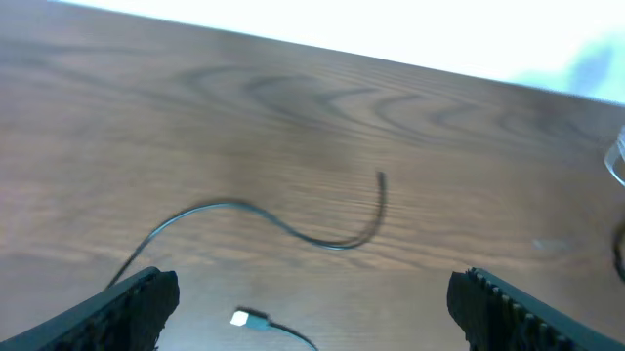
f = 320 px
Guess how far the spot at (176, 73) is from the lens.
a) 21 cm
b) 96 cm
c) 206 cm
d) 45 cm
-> d)
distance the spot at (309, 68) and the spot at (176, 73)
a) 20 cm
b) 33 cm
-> a)
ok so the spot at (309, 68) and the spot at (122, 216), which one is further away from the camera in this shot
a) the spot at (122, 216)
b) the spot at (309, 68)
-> b)
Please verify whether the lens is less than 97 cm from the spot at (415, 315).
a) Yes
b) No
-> a)
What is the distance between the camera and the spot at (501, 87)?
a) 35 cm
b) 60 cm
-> b)
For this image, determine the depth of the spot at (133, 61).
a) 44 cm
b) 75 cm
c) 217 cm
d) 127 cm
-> a)
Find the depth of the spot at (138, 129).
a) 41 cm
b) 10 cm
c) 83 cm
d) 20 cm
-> a)
